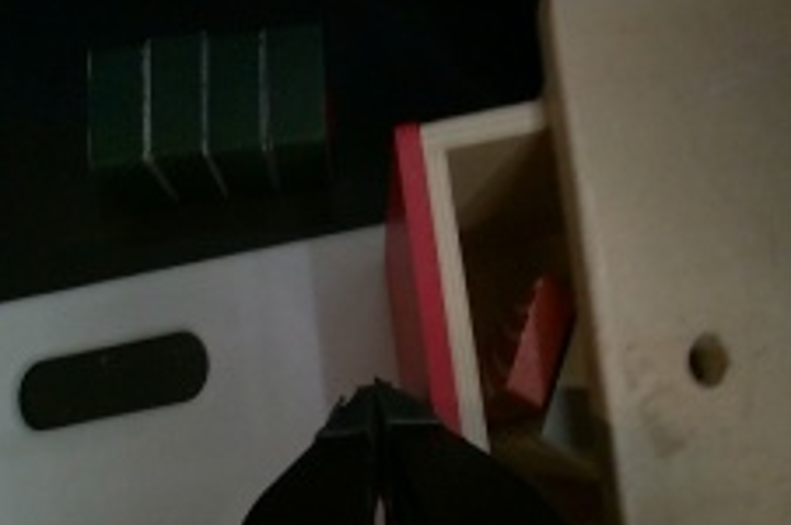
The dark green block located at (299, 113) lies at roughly 20.6 cm from the camera.
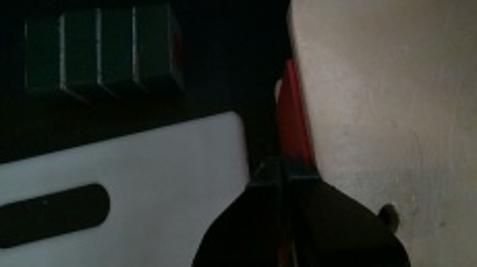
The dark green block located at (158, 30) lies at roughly 20.4 cm from the camera.
